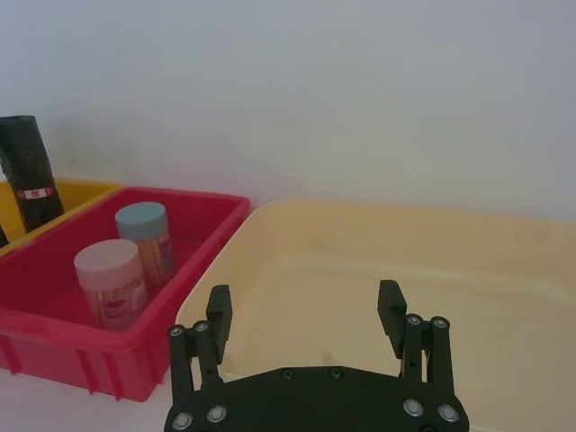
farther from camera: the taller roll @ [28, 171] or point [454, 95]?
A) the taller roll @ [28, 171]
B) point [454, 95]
A
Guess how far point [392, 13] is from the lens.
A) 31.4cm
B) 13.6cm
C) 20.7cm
A
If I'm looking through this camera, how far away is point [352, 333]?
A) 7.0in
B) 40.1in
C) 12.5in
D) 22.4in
C
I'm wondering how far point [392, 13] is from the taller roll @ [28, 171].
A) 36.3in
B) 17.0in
B
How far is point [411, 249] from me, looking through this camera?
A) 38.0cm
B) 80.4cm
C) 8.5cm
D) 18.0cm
A
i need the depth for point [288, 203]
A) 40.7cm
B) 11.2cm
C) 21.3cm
A
